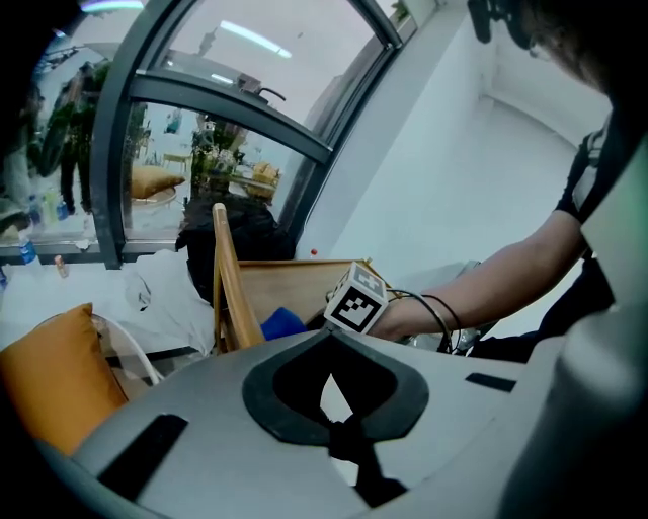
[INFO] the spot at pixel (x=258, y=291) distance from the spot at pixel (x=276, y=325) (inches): 5
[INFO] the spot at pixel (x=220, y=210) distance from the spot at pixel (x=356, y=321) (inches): 13
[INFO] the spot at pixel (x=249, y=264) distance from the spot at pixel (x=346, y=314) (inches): 11
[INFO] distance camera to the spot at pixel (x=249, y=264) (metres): 0.37
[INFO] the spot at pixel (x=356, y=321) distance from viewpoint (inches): 8
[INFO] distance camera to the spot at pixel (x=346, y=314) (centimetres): 20
